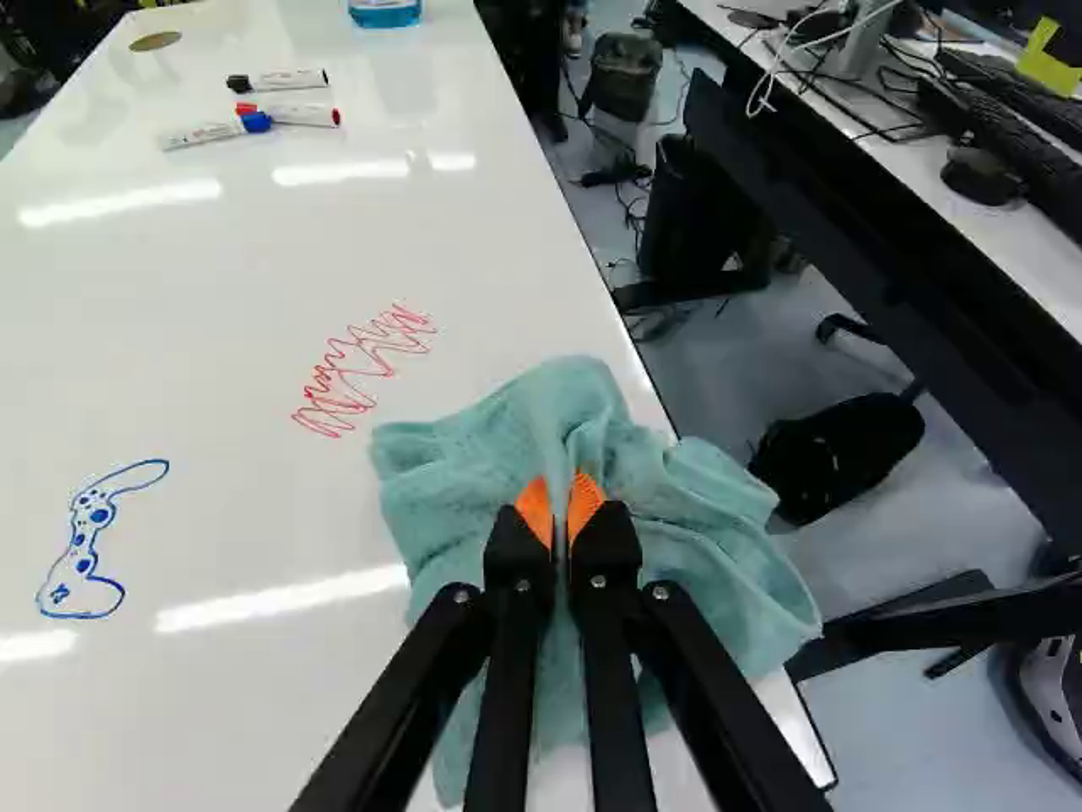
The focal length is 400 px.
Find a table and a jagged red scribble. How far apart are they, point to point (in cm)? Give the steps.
Table: at (203, 339), depth ≈ 28.8 cm
Jagged red scribble: at (359, 366), depth ≈ 28.2 cm
Difference in the image plane ≈ 11.9 cm
Depth difference = 28.8 − 28.2 = 0.6 cm
Distance = √(difference in the image plane² + depth difference²) = √(11.9² + 0.6²) = 11.9 cm
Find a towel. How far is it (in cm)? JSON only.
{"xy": [455, 506], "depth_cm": 20.0}
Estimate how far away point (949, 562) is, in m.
1.013
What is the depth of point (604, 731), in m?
0.088
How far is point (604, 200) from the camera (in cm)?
174.9
